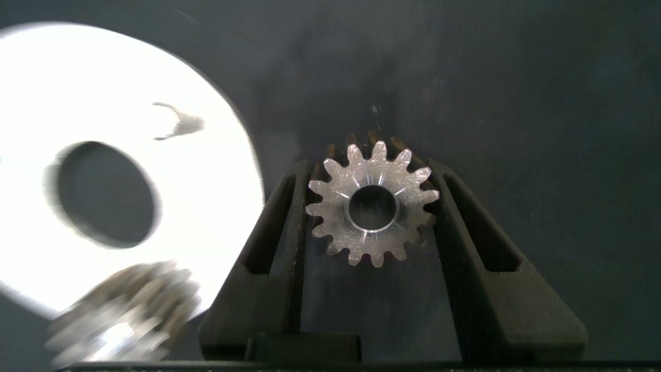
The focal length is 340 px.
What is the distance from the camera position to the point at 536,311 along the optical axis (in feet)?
0.218

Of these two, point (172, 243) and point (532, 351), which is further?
point (172, 243)

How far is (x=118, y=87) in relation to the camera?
0.133 meters

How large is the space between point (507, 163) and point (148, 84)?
0.153 meters

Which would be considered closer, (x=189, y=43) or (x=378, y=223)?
(x=378, y=223)

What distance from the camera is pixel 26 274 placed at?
6.10 inches

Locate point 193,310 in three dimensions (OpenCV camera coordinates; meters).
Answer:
(-0.068, 0.059, 0.160)

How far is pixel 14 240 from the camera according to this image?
0.150m

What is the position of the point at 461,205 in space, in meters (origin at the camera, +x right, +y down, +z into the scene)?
(0.037, 0.005, 0.098)

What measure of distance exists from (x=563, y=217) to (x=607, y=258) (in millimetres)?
33

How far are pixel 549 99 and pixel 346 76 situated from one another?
0.086 m

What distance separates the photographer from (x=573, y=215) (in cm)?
15.2

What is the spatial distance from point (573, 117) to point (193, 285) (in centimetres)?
18.4

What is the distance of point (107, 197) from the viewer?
0.152 meters

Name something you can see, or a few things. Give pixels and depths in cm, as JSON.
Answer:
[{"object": "disc", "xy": [207, 186], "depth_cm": 14.3}]

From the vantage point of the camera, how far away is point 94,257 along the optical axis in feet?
0.501

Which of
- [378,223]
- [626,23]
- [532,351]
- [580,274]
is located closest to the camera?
[532,351]

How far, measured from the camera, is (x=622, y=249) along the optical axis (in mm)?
157
